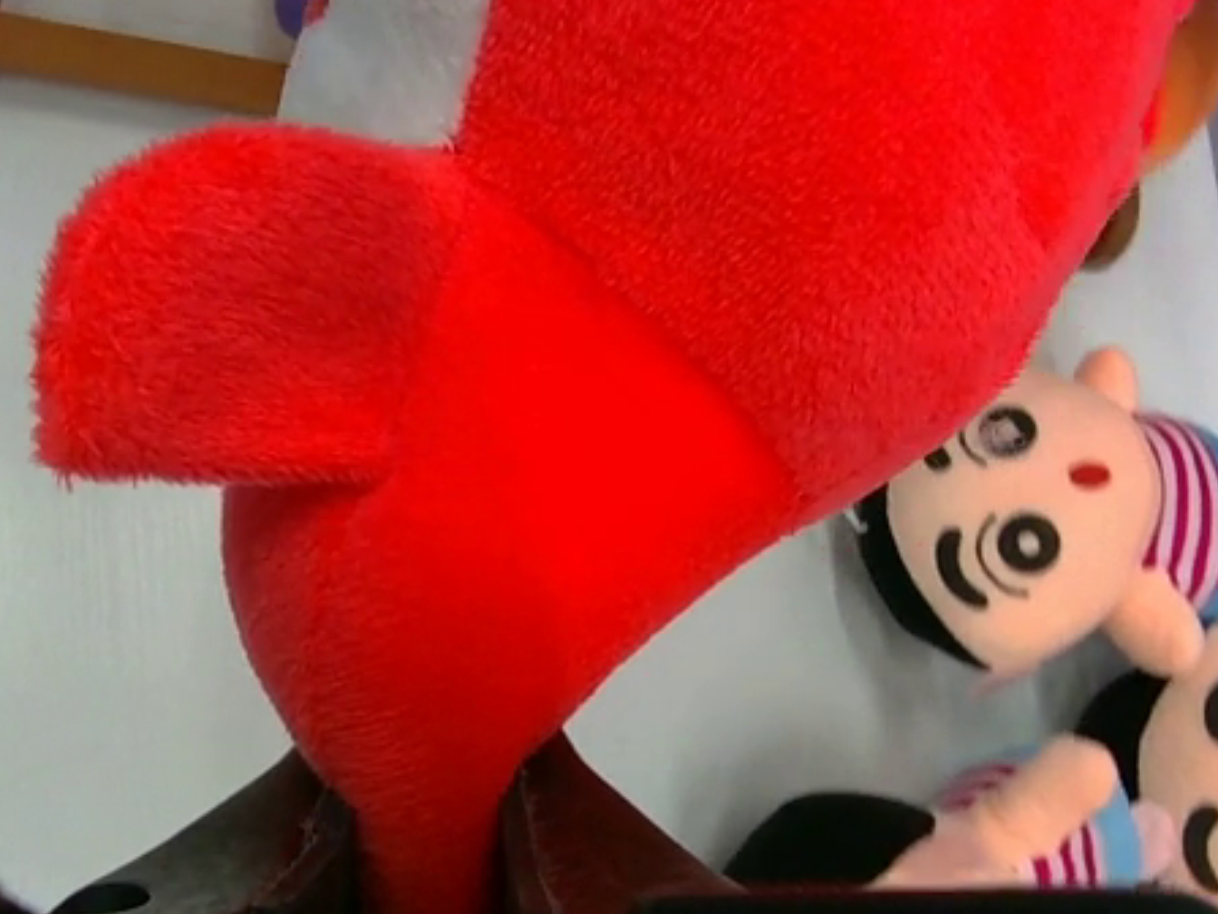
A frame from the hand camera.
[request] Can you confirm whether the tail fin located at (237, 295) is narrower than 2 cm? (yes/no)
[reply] no
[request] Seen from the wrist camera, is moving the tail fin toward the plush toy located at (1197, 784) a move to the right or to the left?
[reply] right
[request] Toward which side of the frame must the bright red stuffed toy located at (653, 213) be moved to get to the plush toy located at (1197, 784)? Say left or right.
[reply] right
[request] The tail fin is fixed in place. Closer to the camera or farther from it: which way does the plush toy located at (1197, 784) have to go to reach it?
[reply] closer
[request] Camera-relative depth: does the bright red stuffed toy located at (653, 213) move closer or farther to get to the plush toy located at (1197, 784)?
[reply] farther
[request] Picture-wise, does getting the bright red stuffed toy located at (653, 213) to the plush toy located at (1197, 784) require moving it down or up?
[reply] down
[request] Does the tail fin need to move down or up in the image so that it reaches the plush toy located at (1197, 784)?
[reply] down
